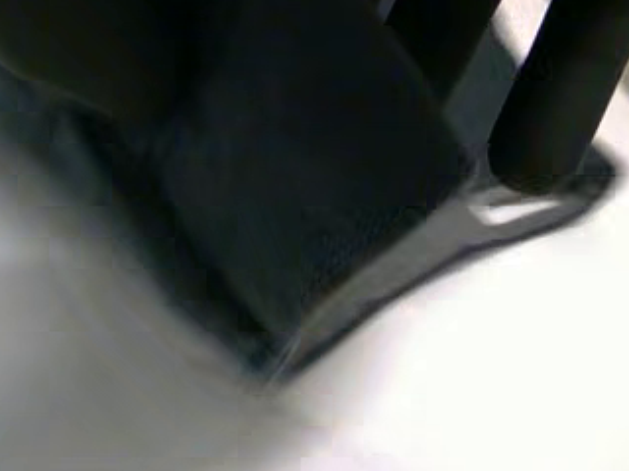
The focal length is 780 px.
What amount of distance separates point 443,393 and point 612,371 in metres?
0.10

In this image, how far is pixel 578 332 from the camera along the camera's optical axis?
0.31 meters

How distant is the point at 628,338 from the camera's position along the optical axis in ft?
1.08

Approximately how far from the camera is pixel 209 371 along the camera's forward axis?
0.658 feet

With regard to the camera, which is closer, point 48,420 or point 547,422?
point 48,420

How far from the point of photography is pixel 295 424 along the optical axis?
207 millimetres

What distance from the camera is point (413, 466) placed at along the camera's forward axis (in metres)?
0.22

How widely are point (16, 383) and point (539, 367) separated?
180mm

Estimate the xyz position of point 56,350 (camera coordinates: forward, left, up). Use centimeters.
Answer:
(18.2, 6.0, -2.7)

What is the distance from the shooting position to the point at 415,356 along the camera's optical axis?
0.807 ft

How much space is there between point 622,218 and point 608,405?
140 mm

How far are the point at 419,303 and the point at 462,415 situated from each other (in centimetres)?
3.8

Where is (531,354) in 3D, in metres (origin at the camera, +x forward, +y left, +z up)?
(0.280, -0.077, -0.042)

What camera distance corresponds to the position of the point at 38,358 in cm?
17.8

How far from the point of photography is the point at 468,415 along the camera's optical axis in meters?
0.24

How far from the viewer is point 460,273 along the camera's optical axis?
283 mm

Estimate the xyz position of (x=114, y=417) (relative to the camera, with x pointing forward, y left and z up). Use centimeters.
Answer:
(18.1, 4.6, -4.2)

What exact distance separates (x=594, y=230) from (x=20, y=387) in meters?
0.28
